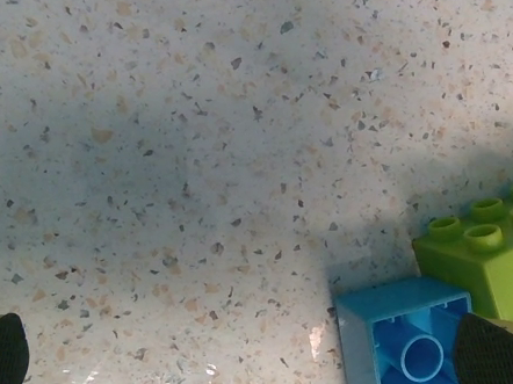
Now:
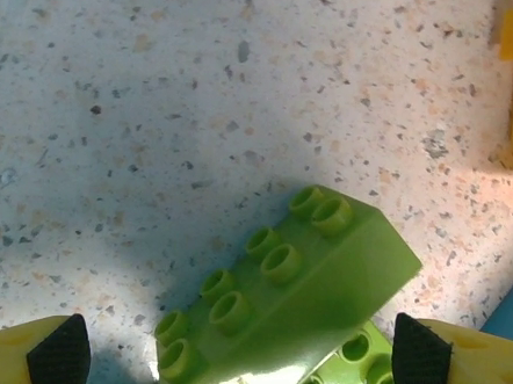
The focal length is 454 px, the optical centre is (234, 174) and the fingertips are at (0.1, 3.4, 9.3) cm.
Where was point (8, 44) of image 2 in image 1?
out of view
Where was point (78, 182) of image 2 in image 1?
[421, 95]
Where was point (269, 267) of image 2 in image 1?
out of view
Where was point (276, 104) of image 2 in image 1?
out of view
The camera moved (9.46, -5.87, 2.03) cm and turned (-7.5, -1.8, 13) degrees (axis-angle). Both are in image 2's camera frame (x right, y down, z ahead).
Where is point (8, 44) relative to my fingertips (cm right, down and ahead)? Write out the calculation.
In image 1: out of view, so can't triangulate
Depth by eye ≈ 10.9 cm
Right of the camera = (x - centre x) × depth / focal length = (8 - 234) × 10.9 / 454 = -5.4 cm
Down from the camera = (y - centre y) × depth / focal length = (44 - 174) × 10.9 / 454 = -3.1 cm
Offset = (right, down, depth) - fingertips = (-5.4, -3.1, 10.9) - (0.1, 3.4, 9.3) = (-5.5, -6.5, 1.6) cm
If I closed now, would that point be between the fingertips? no
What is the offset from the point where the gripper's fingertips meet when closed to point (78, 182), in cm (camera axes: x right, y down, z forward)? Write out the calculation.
In image 1: (421, 95)
Lens distortion: small
With the camera's turn undone = (421, 95) rotated by (7.5, 1.8, -13) degrees = (415, -14)
Shift in x = 415 - 78 = 337 px
Pixels from centre = 415 - 234 = 181 px
Depth = (focal length × move right - pixels from centre × move ahead) / shift = (454 × 9.46 - 181 × 2.03) / 337 = (4294.84 - 367.43) / 337 = 3927.41 / 337 = 11.7 cm
Right of the camera = (x - centre x) × depth / focal length = (78 - 234) × 11.7 / 454 = -4.0 cm
Down from the camera = (y - centre y) × depth / focal length = (182 - 174) × 11.7 / 454 = 0.2 cm
Offset = (right, down, depth) - fingertips = (-4.0, 0.2, 11.7) - (0.1, 3.4, 9.3) = (-4.1, -3.2, 2.4) cm
If I closed now, would that point be between the fingertips? no
